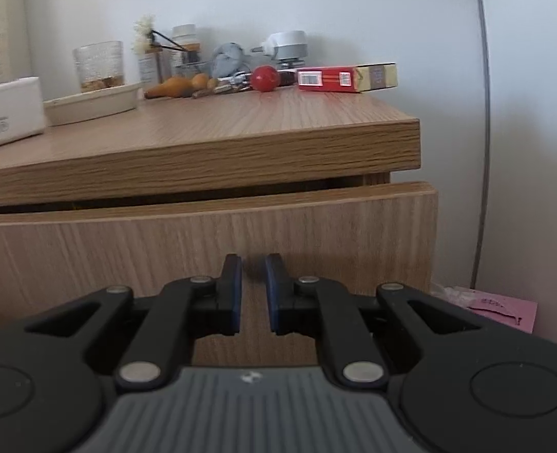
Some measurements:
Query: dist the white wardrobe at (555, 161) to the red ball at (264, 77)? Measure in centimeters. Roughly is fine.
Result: approx. 41 cm
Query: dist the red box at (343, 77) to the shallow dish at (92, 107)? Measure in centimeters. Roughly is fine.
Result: approx. 26 cm
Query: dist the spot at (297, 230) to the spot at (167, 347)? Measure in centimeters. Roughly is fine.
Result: approx. 8 cm
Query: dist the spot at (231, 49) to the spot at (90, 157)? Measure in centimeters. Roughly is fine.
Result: approx. 38 cm
